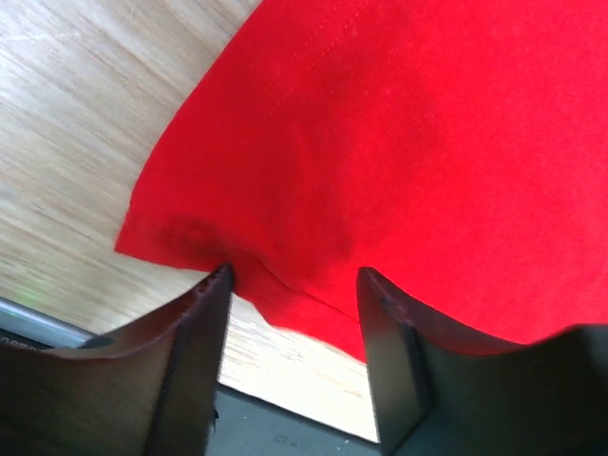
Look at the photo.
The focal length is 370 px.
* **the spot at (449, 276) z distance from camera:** 0.181 metres
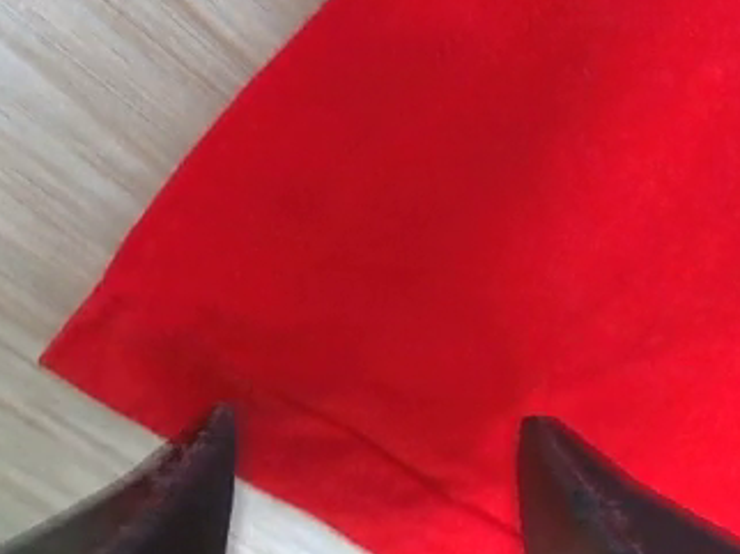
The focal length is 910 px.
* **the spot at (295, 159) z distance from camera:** 0.141 metres
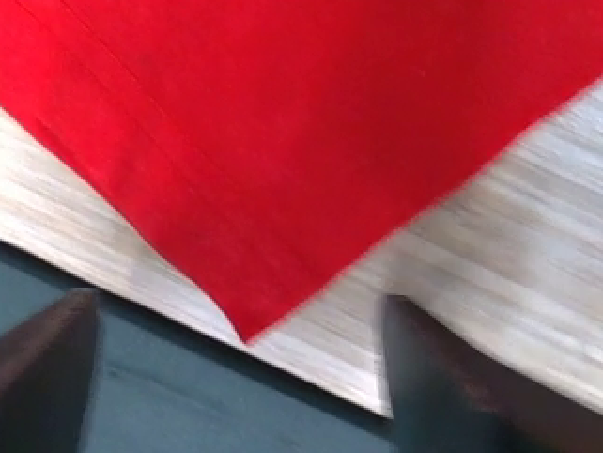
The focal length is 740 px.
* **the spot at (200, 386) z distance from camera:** 0.169 metres
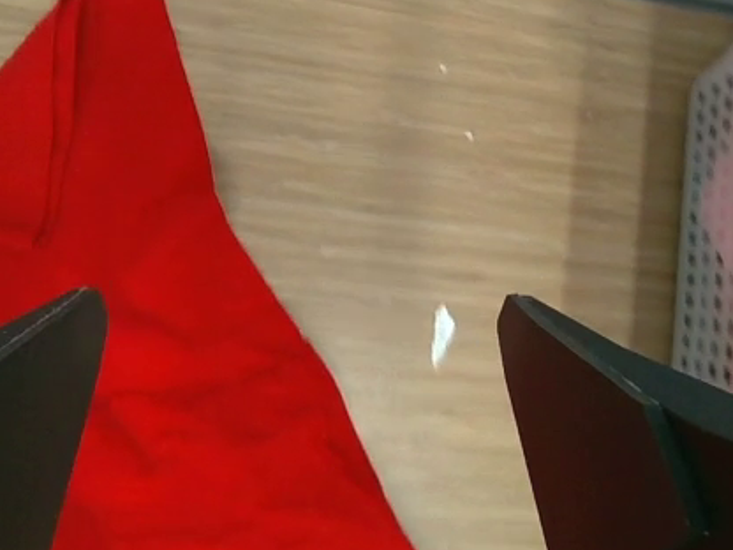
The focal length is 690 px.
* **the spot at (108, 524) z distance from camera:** 0.313 metres
